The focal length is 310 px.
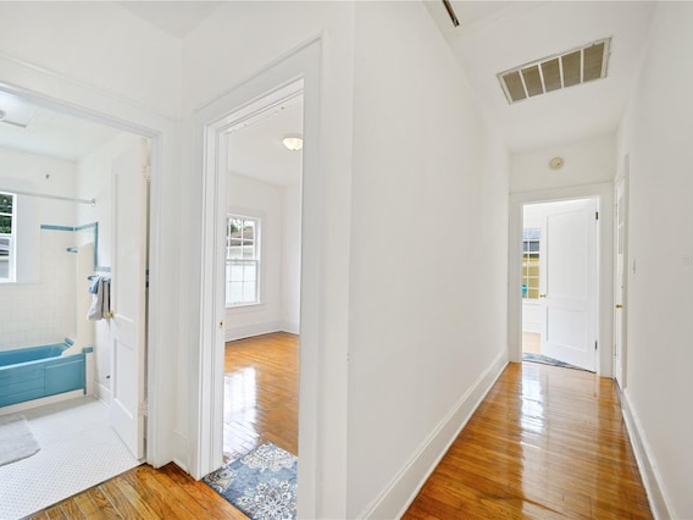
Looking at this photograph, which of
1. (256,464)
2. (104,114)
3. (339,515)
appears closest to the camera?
(339,515)

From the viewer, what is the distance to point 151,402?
1.94 metres

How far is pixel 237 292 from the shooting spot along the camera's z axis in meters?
5.56

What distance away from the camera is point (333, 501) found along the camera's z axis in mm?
1252

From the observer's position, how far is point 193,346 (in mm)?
1858

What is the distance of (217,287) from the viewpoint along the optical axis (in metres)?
1.90

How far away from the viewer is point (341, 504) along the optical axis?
4.12 ft

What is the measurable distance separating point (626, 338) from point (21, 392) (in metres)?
5.39

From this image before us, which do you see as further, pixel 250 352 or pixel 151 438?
pixel 250 352

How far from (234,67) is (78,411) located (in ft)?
10.4

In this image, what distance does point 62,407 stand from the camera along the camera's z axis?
2.81 metres

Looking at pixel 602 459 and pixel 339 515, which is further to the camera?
pixel 602 459

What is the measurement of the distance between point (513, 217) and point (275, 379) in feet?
11.9

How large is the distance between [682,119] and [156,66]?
9.06ft

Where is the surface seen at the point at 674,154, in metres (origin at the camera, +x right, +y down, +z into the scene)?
(1.55, -0.50, 1.53)

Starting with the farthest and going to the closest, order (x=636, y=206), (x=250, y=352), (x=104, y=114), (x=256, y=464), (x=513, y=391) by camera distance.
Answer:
(x=250, y=352), (x=513, y=391), (x=636, y=206), (x=256, y=464), (x=104, y=114)

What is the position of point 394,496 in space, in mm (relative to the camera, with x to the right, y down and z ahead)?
(238, 1185, 1577)

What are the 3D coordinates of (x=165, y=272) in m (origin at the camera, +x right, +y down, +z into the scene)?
(-1.15, 0.08, 1.94)

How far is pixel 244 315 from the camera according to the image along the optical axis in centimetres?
548

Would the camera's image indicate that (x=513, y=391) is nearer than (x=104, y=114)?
No

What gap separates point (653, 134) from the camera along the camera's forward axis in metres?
1.95

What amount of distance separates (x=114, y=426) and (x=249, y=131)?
3.05 metres

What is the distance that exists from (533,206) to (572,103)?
3.10 m
